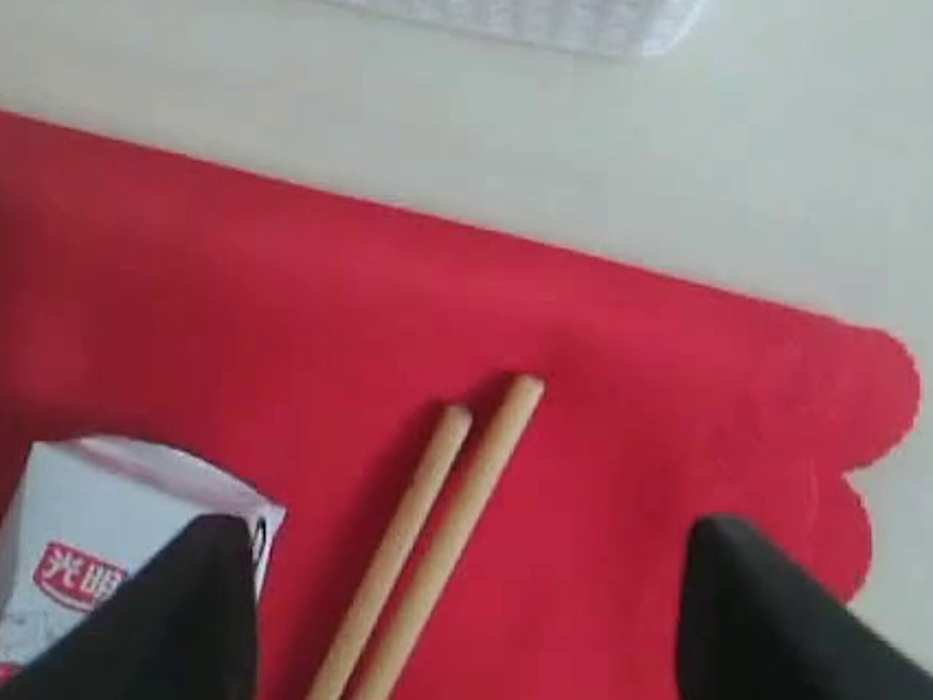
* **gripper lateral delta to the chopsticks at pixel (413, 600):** Left 1.1 cm
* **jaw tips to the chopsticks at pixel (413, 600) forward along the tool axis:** 9.8 cm
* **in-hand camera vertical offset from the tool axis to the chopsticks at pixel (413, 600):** Down 7.2 cm
